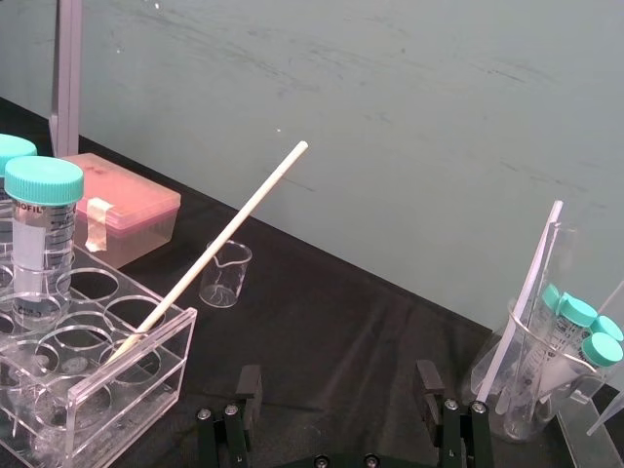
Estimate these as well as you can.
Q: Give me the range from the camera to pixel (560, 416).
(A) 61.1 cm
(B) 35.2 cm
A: B
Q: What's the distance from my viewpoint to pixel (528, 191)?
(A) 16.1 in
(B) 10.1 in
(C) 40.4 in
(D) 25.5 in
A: D
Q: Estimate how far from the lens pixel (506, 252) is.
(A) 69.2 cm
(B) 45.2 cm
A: A
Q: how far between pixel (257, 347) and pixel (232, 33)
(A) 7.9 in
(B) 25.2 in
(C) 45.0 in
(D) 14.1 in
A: B
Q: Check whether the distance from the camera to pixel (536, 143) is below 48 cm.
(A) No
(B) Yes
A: A
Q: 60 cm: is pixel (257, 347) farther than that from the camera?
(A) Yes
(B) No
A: B
